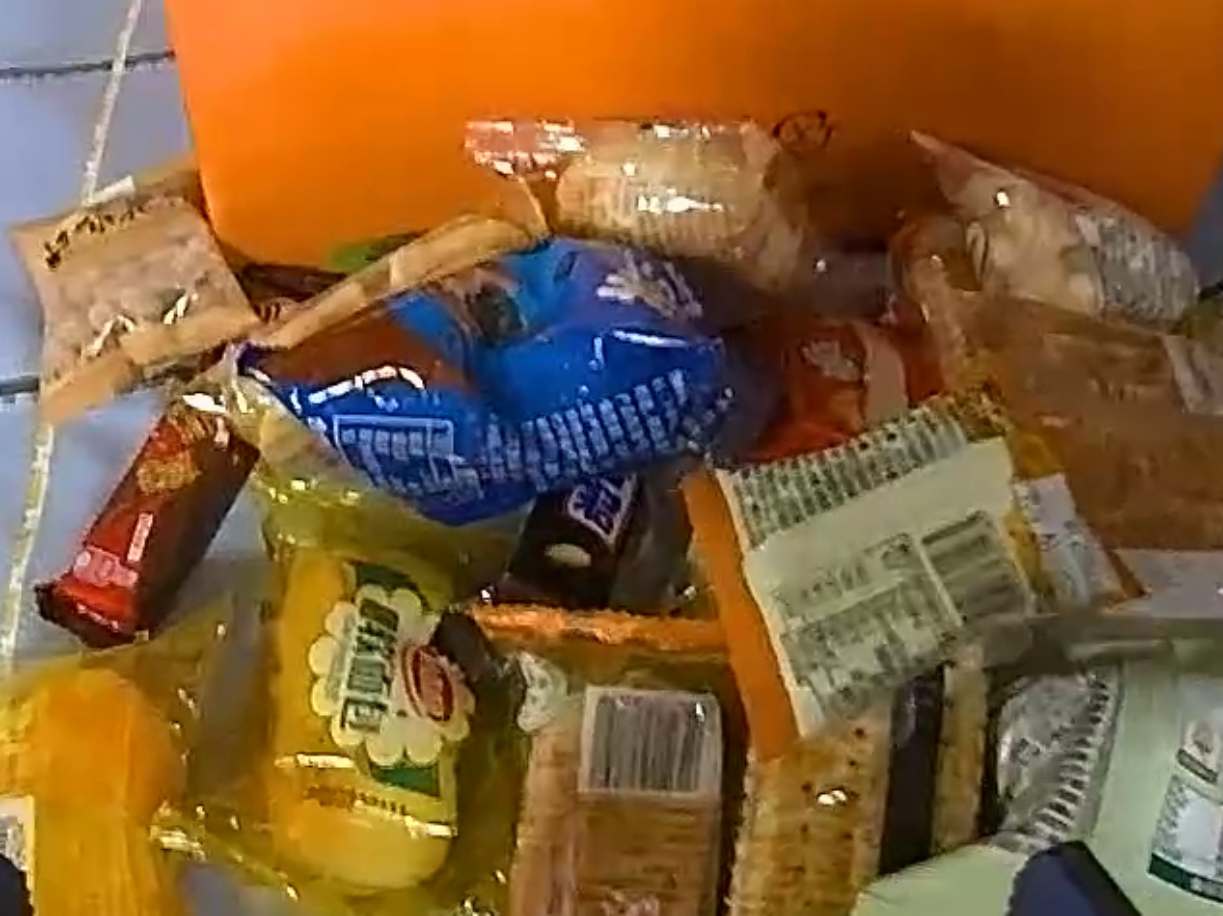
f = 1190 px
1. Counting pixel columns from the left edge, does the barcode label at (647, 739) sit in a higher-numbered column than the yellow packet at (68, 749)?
yes
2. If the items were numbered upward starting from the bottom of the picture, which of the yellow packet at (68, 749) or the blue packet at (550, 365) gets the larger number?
the blue packet
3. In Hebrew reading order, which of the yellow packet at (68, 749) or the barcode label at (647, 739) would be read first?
the barcode label
